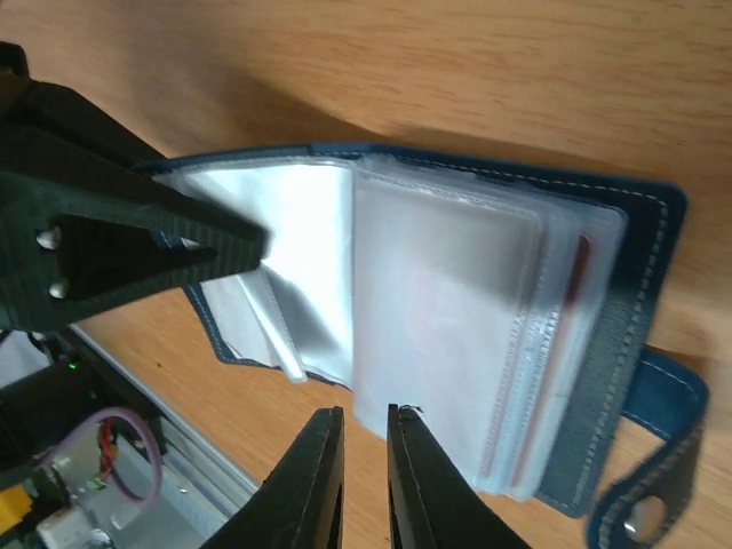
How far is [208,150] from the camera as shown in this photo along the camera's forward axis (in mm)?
190

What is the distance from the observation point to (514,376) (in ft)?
0.390

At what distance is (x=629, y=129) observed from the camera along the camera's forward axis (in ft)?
0.315

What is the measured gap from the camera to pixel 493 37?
10.6 centimetres

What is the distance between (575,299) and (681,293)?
0.023 metres

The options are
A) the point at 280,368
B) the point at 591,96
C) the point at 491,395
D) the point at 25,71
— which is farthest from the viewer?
the point at 280,368

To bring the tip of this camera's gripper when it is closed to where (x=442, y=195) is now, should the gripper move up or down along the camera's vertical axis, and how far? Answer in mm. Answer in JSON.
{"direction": "up", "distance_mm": 53}

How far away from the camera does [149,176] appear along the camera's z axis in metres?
0.139

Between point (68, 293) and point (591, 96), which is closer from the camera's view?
point (591, 96)

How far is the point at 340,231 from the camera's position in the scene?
14.3cm

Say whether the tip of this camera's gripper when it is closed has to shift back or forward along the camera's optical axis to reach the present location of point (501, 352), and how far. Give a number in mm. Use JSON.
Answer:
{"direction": "forward", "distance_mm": 22}

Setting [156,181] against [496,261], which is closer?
[496,261]

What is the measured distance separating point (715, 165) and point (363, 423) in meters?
0.127

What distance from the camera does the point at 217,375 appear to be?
0.262 m

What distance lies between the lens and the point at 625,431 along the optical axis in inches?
4.79

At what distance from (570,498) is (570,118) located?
108mm

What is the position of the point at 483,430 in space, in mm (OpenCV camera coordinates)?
(35, 47, 131)

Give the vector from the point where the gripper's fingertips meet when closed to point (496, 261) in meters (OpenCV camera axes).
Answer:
(0.032, -0.036, 0.013)

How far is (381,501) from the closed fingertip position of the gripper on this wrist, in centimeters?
13.2

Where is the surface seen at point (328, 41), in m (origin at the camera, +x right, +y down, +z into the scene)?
(-0.010, -0.069, 0.134)

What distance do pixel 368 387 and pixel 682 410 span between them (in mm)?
88

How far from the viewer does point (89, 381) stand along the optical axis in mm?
375

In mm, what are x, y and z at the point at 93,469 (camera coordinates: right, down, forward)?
(-350, 257, 577)

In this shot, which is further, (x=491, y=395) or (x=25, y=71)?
(x=25, y=71)

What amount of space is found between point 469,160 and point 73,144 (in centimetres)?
11.0

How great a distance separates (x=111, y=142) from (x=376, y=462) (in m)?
0.161

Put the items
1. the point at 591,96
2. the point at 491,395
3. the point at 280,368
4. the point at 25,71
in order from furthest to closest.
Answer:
the point at 280,368 > the point at 25,71 > the point at 491,395 > the point at 591,96
